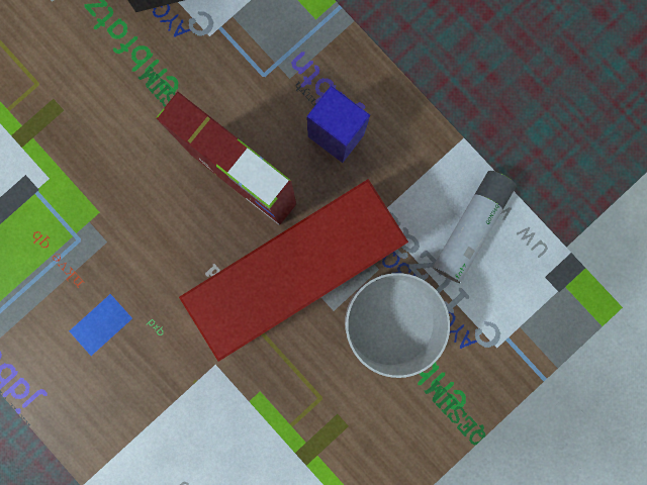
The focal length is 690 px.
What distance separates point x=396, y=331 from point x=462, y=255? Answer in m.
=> 0.058 m
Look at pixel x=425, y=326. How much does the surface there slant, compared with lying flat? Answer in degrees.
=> 0 deg
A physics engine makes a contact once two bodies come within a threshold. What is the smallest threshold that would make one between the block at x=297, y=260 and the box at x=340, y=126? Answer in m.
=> 0.020 m
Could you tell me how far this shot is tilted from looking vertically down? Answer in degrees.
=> 4 deg
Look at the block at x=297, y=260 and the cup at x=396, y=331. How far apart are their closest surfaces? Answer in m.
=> 0.007 m
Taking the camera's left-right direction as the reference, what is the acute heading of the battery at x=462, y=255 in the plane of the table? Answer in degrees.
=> 60 deg
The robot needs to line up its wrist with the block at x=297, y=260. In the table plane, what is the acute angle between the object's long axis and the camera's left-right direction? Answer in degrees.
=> 32 deg
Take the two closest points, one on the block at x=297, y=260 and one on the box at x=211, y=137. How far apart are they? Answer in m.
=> 0.008 m
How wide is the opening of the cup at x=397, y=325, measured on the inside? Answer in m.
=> 0.052 m
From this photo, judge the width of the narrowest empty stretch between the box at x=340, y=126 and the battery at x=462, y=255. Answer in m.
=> 0.073 m
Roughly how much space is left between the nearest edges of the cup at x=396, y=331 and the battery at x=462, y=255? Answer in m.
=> 0.013 m
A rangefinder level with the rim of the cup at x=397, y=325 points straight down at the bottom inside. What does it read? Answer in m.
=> 0.036 m
